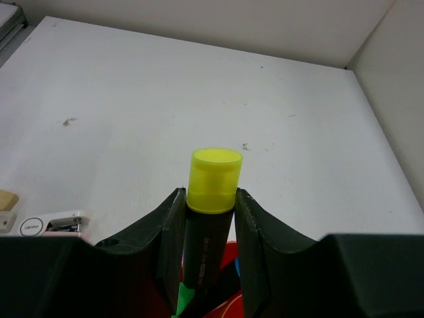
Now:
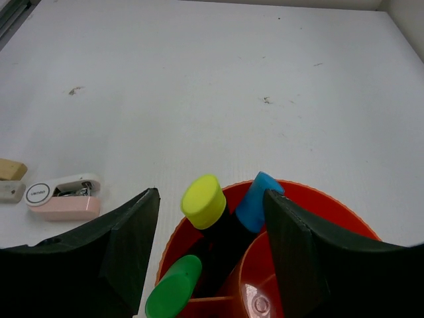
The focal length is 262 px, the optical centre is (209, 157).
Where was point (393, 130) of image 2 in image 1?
[349, 183]
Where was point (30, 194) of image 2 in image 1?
[24, 228]
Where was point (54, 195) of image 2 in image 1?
[47, 229]
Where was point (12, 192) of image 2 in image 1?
[4, 223]
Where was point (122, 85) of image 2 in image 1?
[115, 121]
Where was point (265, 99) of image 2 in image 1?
[244, 146]
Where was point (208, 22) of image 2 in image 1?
[198, 64]
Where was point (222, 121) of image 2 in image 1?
hidden
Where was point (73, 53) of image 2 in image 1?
[68, 83]
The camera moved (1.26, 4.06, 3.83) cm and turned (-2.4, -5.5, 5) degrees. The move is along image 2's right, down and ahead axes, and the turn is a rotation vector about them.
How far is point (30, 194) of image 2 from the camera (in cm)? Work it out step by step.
Same point in image 1: (24, 228)
Lens distortion: small
Without the rotation = (24, 228) rotated by (2.4, 5.5, -5) degrees = (67, 226)
Shift in x = 67 - 30 = 37 px
Pixels from centre = 67 - 209 = -142 px
Depth = (focal length * move right - pixels from centre * move ahead) / shift = (262 * 1.26 - (-142) * 3.83) / 37 = (330.12 - (-543.86)) / 37 = 873.98 / 37 = 23.6 cm
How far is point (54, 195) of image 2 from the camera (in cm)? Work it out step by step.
Same point in image 1: (47, 229)
Lens distortion: small
Without the rotation = (47, 229) rotated by (2.4, 5.5, -5) degrees = (87, 226)
Shift in x = 87 - 54 = 33 px
Pixels from centre = 87 - 209 = -122 px
Depth = (focal length * move right - pixels from centre * move ahead) / shift = (262 * 1.26 - (-122) * 3.83) / 33 = (330.12 - (-467.26)) / 33 = 797.38 / 33 = 24.2 cm
